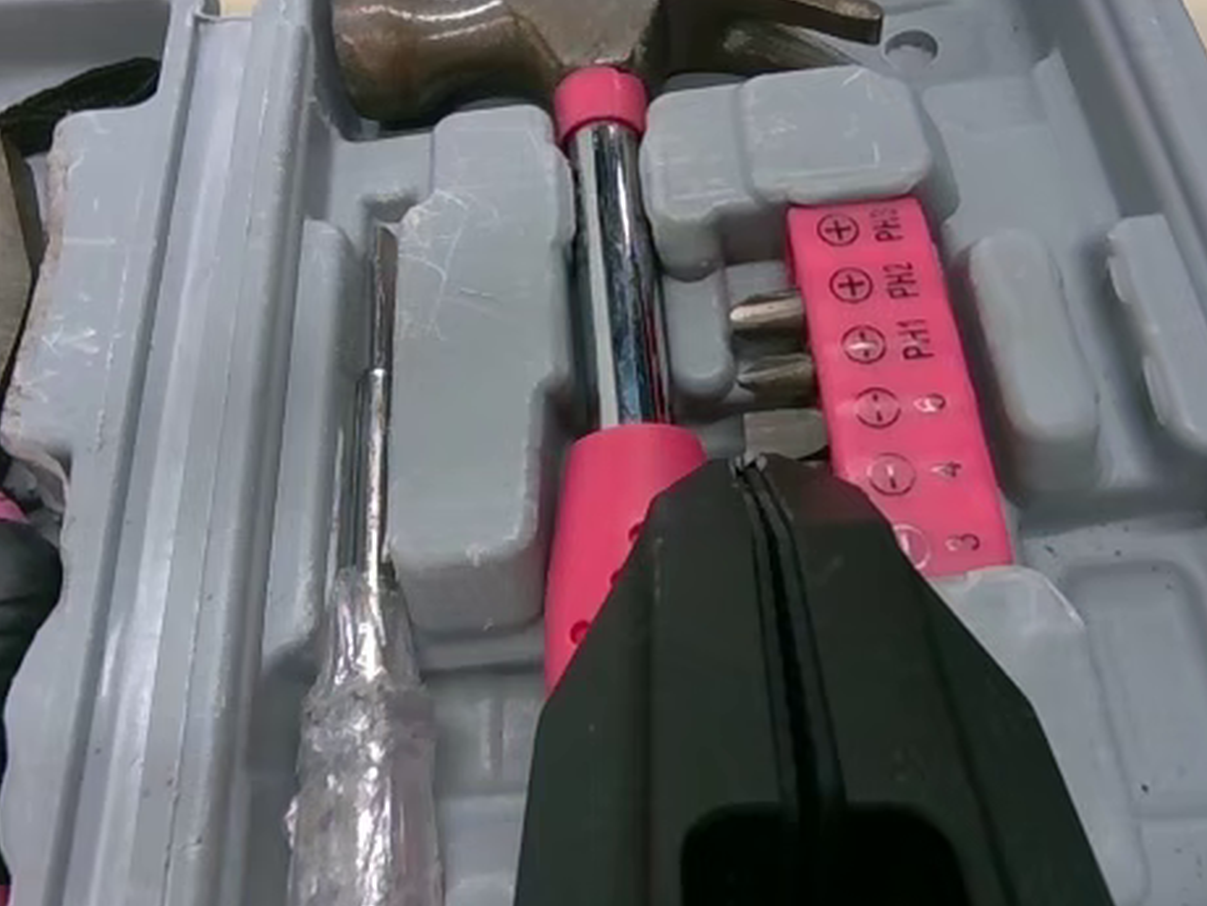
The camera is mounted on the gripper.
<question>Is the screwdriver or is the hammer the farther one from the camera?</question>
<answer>The hammer.</answer>
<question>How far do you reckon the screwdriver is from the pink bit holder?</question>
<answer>7 cm.</answer>
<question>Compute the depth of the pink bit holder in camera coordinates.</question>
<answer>11 cm.</answer>
